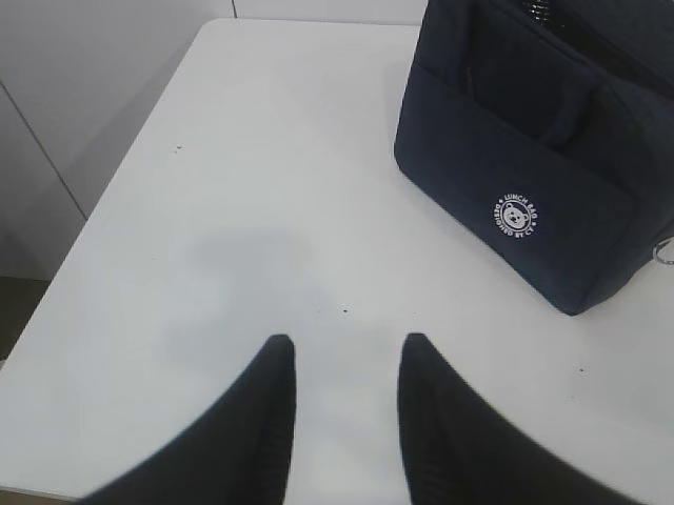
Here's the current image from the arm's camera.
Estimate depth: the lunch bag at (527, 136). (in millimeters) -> 332 mm
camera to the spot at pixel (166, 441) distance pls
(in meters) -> 0.318 m
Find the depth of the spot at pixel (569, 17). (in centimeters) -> 33.1 cm
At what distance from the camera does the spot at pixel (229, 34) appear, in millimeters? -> 619 mm
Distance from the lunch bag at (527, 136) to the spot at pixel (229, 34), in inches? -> 16.5 in
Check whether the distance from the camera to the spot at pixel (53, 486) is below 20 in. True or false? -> true
